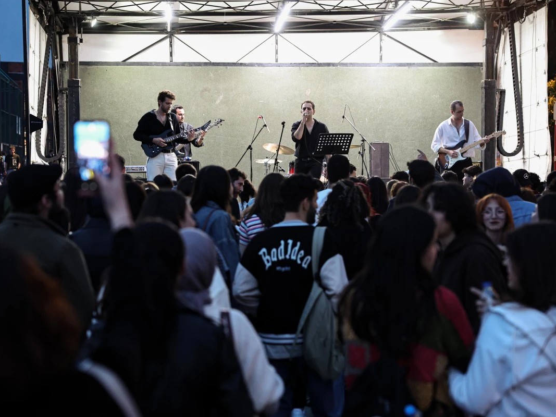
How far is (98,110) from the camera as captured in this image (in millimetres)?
17966

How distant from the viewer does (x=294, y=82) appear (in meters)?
18.0

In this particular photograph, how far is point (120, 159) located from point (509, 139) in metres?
11.9

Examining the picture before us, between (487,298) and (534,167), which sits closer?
(487,298)

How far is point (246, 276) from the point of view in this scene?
408 cm

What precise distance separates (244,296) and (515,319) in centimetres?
194

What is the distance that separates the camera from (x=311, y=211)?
18.2 feet

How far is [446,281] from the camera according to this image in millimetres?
3404

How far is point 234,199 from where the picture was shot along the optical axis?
681 centimetres

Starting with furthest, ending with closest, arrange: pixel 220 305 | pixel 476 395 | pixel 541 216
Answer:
pixel 541 216 > pixel 220 305 > pixel 476 395

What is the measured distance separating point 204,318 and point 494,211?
9.44 feet

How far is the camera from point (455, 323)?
2595mm

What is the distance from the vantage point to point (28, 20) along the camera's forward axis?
14.6 meters

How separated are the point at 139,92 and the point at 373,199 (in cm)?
1228

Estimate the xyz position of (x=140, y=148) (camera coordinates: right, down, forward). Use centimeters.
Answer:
(-345, -151, 1788)

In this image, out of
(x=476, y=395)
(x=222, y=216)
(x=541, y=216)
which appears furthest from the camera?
(x=222, y=216)

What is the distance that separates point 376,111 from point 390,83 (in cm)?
78

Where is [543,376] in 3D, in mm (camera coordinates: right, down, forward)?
(923, 582, 2493)

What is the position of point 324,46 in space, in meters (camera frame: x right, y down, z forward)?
(1.17, -4.09, 18.06)

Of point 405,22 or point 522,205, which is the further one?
point 405,22

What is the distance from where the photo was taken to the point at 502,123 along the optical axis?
16.2 metres

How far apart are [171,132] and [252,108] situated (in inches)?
295

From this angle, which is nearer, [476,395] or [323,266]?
[476,395]
